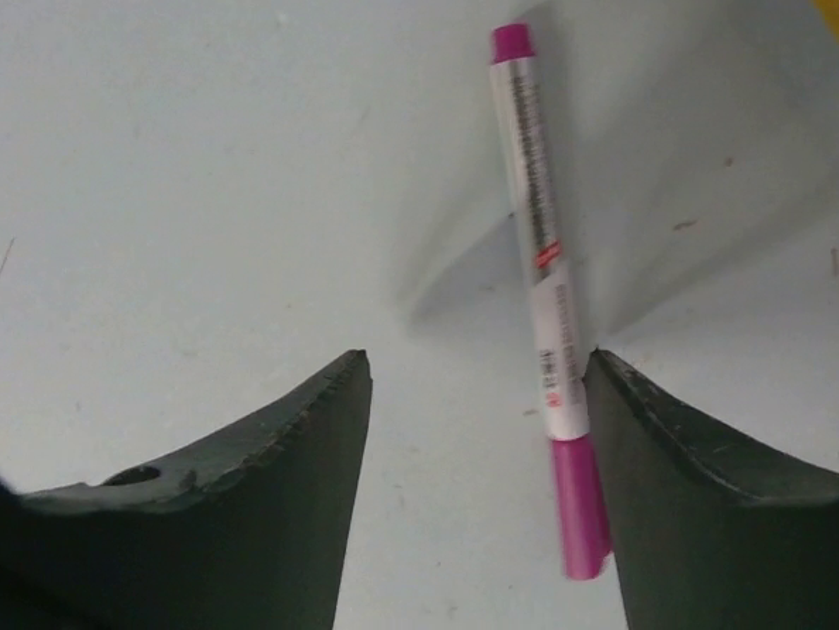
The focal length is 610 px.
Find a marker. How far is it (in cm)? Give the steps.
Position in the image: (543, 277)
Opposite edges: (511, 24), (594, 576)
Span in the image = sqrt((594 - 511)**2 + (576 - 24)**2) = 558 px
True span ~ 14.2 cm
Depth = focal length * true span / span in the image = 610 * 14.2 / 558 = 15.5 cm
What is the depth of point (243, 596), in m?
0.07
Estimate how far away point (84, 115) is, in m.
0.16
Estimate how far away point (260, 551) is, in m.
0.08
